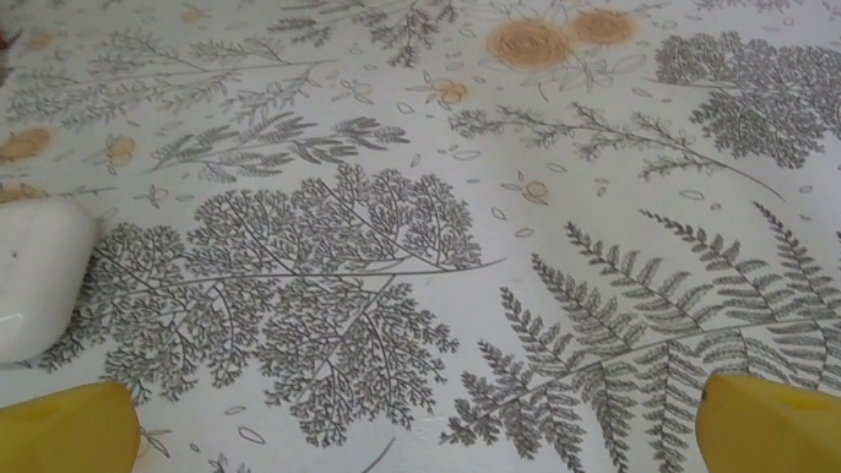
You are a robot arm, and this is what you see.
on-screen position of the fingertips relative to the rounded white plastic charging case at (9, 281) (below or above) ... below
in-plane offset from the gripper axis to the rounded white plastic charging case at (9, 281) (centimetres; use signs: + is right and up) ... [-12.8, -2.8]
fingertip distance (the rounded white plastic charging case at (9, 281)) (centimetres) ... 15.4
